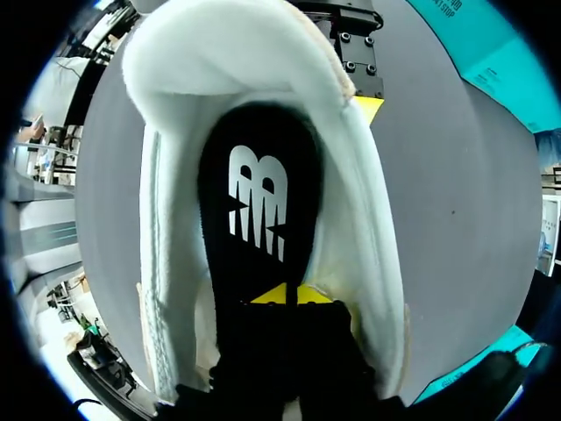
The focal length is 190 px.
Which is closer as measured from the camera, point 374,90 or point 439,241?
point 374,90

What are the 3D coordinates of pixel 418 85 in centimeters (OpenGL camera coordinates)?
(11.7, 12.1, -10.8)

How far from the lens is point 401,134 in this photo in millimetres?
116

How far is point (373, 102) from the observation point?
7.4 cm

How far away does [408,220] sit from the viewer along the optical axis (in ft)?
0.397

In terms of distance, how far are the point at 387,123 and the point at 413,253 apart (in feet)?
0.342

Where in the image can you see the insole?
[255,202]

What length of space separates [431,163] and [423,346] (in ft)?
0.640

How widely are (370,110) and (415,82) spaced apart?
0.352 feet

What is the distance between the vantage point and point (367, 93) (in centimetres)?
7.1

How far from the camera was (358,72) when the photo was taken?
0.068m

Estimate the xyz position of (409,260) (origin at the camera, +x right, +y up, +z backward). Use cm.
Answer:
(9.4, -3.5, -12.3)

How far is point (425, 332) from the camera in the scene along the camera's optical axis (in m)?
0.127

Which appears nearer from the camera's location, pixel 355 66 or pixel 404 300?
pixel 355 66

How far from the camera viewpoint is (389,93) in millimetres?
113

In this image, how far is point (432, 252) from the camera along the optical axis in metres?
0.121

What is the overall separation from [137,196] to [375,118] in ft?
0.764

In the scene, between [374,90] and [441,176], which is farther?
[441,176]
